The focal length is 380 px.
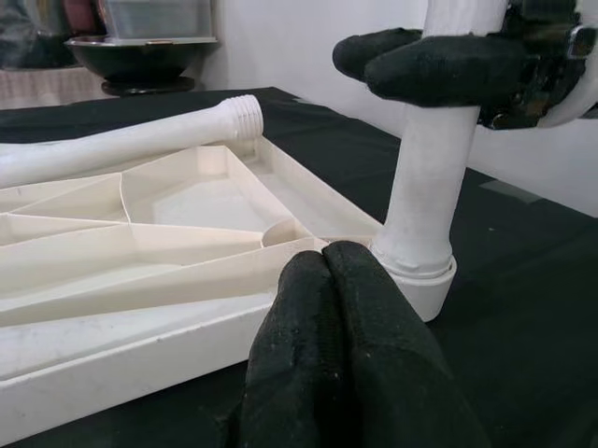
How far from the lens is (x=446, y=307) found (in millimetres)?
275

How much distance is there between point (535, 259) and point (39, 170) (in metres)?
0.448

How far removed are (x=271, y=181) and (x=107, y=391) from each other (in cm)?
27.8

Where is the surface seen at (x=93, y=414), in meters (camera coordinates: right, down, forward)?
(-0.102, 0.094, 0.183)

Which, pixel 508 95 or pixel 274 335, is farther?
pixel 508 95

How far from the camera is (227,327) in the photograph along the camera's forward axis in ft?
0.607

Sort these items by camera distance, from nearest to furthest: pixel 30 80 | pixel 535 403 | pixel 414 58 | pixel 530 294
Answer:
pixel 414 58 < pixel 535 403 < pixel 530 294 < pixel 30 80

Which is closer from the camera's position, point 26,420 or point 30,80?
point 26,420

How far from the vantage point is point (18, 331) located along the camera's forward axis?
18.4 centimetres

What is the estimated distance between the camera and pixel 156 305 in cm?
21.2

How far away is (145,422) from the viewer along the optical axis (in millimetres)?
183

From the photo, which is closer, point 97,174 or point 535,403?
point 535,403

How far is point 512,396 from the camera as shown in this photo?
0.213 m

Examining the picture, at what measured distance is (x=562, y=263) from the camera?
1.080 ft

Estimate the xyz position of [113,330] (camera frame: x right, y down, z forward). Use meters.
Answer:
(-0.095, 0.055, 0.189)

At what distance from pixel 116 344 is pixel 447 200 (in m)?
0.190

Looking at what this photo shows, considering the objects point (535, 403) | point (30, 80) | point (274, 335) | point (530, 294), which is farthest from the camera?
point (30, 80)

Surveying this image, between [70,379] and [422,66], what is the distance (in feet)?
0.671

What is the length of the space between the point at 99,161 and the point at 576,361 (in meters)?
0.408

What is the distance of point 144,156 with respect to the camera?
1.215 ft

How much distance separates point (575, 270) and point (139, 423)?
1.146 ft

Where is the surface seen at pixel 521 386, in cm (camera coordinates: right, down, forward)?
(12.9, 9.6, 21.8)

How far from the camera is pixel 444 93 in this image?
16.9cm
